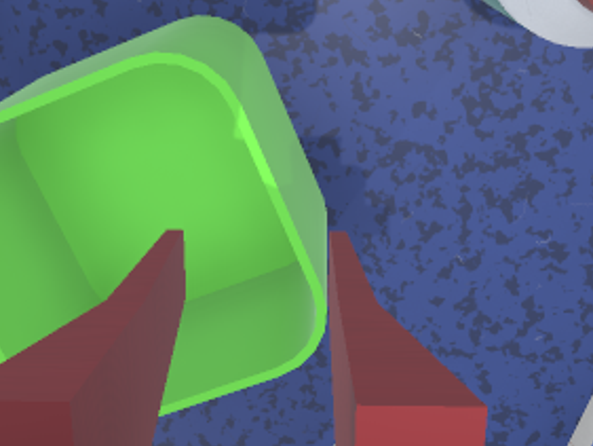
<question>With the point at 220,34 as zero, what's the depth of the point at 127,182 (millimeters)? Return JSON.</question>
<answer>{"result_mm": 53}</answer>
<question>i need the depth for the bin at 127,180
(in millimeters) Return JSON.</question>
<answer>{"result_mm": 321}</answer>
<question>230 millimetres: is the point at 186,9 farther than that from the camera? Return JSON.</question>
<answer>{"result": true}</answer>
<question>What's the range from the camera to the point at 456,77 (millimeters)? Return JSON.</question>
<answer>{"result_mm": 301}</answer>
